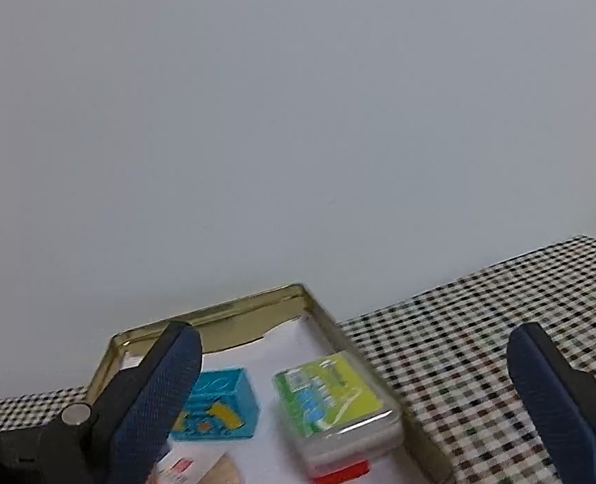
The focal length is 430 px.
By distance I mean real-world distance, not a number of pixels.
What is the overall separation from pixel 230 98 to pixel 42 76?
0.196 metres

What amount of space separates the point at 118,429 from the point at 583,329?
1.115ft

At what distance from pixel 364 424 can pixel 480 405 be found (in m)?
0.107

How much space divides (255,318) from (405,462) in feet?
0.760

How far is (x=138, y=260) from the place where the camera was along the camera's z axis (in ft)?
1.301

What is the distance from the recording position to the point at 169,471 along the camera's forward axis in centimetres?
21.0

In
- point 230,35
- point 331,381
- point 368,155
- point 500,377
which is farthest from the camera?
point 368,155

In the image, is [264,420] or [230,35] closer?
[264,420]

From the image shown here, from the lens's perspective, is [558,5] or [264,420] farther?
[558,5]

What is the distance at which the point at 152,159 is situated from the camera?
1.244 ft

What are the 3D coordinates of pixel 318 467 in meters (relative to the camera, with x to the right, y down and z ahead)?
(0.007, 0.114, 0.194)

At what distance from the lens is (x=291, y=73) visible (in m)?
0.376

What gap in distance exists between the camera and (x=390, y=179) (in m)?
0.415

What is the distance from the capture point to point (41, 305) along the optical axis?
0.389m

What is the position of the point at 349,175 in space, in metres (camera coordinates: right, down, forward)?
(0.050, -0.064, 0.409)

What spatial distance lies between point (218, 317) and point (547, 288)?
12.76 inches

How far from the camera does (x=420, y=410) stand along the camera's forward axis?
265 mm

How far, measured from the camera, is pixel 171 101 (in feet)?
1.209

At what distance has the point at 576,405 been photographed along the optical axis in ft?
0.215

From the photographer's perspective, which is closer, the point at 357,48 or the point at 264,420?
the point at 264,420

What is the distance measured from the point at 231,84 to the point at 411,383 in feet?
0.982

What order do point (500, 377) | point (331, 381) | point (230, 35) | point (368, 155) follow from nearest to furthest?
point (331, 381)
point (500, 377)
point (230, 35)
point (368, 155)

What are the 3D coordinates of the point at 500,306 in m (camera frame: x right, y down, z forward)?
(0.189, 0.065, 0.367)
